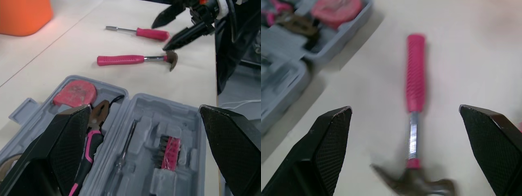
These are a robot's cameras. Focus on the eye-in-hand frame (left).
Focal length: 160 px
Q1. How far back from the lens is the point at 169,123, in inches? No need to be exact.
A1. About 9 inches.

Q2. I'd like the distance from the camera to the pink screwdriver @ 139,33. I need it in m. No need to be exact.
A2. I'd estimate 0.42 meters.

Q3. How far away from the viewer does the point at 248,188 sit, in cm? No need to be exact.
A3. It's about 6 centimeters away.

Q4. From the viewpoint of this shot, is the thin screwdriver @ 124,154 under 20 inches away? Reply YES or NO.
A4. YES

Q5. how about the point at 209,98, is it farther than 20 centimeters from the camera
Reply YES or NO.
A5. YES

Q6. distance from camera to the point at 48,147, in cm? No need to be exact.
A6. The depth is 6 centimeters.

